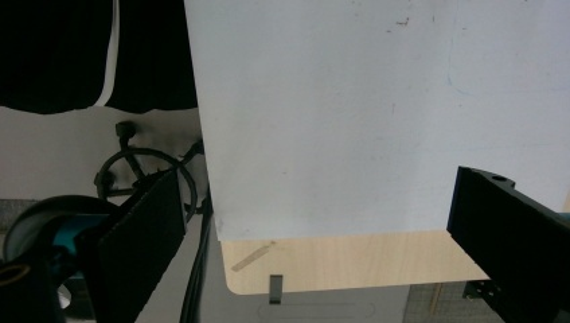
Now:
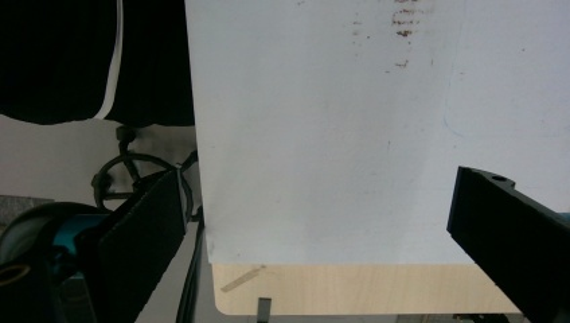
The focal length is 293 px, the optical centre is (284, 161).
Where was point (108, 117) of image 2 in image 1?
[108, 104]
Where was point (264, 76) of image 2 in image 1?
[264, 42]
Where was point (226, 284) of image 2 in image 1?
[236, 263]
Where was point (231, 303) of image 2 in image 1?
[243, 282]
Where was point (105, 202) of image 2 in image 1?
[109, 199]
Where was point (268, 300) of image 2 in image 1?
[279, 277]
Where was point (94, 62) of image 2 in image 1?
[91, 42]
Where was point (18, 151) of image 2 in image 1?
[19, 153]
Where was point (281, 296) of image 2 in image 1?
[292, 272]
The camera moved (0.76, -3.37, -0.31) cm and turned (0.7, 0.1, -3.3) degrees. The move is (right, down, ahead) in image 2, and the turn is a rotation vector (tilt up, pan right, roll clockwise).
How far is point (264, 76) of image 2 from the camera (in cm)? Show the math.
Match in image 1: (264, 42)
Lens distortion: small
With the camera's turn undone = (264, 42) rotated by (-0.7, -0.1, 3.3) degrees = (270, 45)
Shift in y = 45 - 76 = -31 px
Pixels from centre = 45 - 161 = -116 px
Depth = (focal length * move down - pixels from centre * move ahead) / shift = (293 * (-3.37) - (-116) * (-0.31)) / (-31) = (-987.41 - 35.96) / (-31) = -1023.37 / (-31) = 33.0 cm
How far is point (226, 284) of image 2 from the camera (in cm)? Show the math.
Match in image 1: (236, 263)
Lens distortion: small
With the camera's turn undone = (236, 263) rotated by (-0.7, -0.1, 3.3) degrees = (229, 264)
Shift in y = 264 - 284 = -20 px
Pixels from centre = 264 - 161 = 103 px
Depth = (focal length * move down - pixels from centre * move ahead) / shift = (293 * (-3.37) - 103 * (-0.31)) / (-20) = (-987.41 - (-31.93)) / (-20) = -955.48 / (-20) = 47.8 cm
